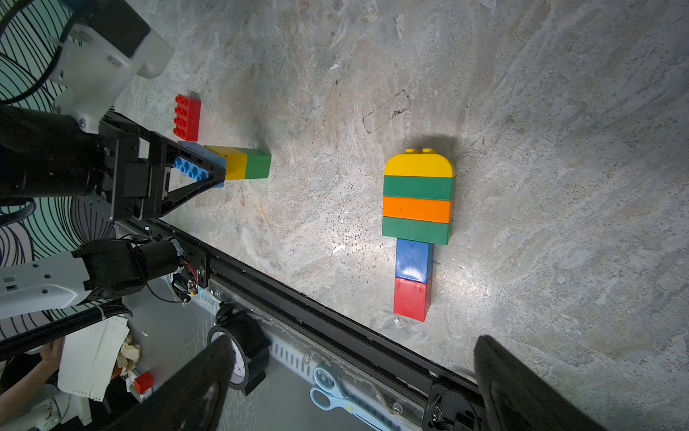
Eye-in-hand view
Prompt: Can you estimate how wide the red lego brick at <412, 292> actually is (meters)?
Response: 0.036 meters.

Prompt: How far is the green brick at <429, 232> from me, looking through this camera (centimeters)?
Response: 22.6 centimeters.

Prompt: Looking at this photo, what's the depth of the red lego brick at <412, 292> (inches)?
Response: 9.6 inches.

